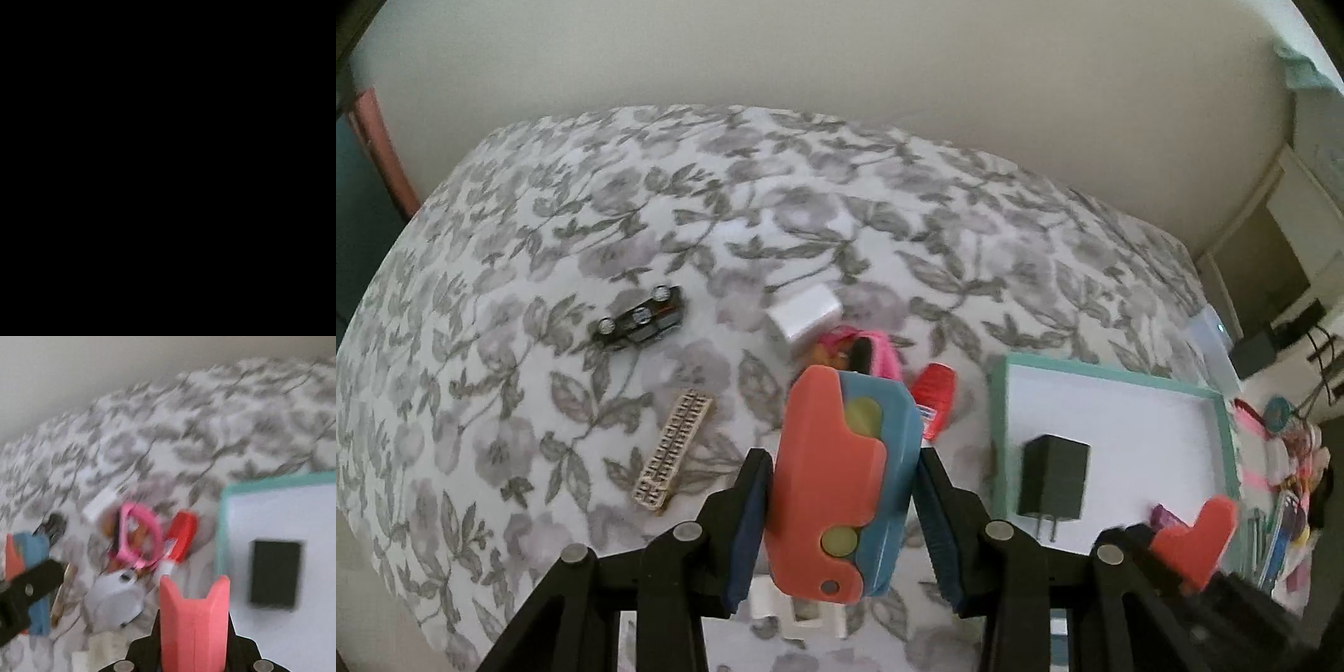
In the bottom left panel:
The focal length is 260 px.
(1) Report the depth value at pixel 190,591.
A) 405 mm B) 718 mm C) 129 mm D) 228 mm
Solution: D)
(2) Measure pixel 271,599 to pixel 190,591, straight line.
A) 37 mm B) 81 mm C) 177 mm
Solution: B)
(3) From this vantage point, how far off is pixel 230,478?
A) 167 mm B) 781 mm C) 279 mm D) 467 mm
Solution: C)
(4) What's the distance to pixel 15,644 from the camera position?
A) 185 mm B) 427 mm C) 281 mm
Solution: C)
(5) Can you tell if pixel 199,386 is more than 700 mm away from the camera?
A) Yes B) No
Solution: B)
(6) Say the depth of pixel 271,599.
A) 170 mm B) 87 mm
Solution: A)
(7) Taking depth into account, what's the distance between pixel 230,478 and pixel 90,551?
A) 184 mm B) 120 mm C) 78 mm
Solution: A)
